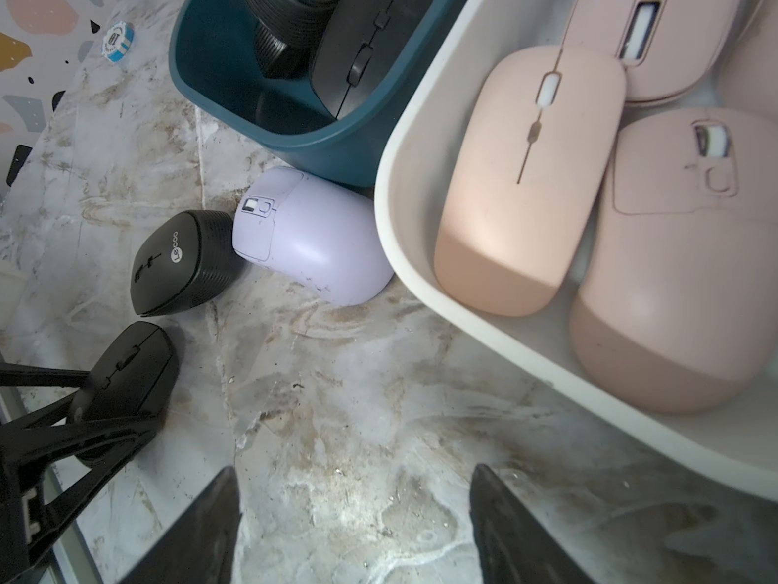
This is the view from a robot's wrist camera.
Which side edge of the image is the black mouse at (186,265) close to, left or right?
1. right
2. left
2. left
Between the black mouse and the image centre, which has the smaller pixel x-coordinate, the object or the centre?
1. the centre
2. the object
2. the object
